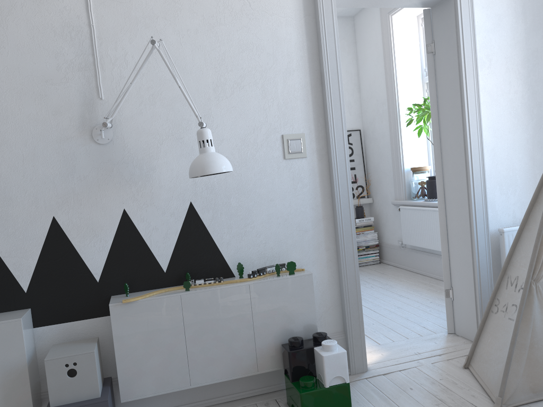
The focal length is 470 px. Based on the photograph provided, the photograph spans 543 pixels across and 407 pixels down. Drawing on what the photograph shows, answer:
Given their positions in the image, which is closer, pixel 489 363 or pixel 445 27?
pixel 489 363

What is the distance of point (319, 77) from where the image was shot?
2.51 m

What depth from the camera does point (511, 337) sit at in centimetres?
225

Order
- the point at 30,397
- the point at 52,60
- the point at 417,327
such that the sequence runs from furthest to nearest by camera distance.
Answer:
the point at 417,327, the point at 52,60, the point at 30,397

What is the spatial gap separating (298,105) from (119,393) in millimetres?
1698

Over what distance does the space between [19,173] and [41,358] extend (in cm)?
86

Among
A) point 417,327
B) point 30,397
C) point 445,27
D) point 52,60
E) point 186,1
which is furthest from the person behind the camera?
point 417,327

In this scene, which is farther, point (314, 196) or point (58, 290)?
point (314, 196)

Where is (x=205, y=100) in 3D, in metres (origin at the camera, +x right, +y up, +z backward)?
(-0.33, 0.54, -2.35)

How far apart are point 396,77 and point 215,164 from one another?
341 cm

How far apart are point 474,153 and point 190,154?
1.63 meters

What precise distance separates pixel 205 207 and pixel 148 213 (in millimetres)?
278

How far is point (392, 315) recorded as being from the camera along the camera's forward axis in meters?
3.52

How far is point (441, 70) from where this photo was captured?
113 inches

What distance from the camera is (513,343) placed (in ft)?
6.83

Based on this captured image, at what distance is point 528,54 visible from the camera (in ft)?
9.40

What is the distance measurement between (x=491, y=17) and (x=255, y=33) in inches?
57.4

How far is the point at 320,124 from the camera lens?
252 cm

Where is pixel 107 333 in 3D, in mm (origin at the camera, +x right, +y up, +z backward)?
(-788, -609, -2266)

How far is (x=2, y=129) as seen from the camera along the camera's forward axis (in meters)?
2.11

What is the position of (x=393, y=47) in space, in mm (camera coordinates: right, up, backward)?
(1260, 1645, -4849)

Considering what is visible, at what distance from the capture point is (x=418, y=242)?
15.3ft

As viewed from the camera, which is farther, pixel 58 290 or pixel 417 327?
pixel 417 327
